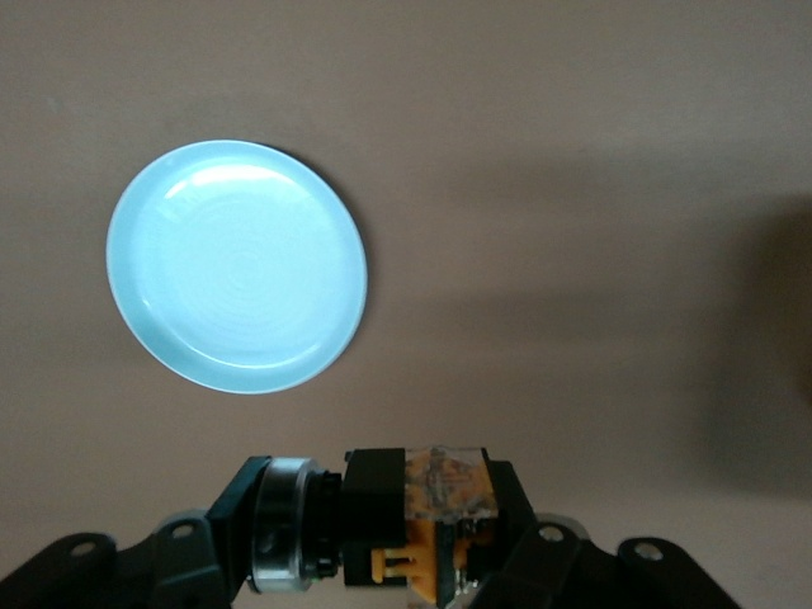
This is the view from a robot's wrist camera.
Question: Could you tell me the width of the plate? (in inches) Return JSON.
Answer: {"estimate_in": 7.3}

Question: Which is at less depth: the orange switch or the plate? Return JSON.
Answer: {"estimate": "orange switch"}

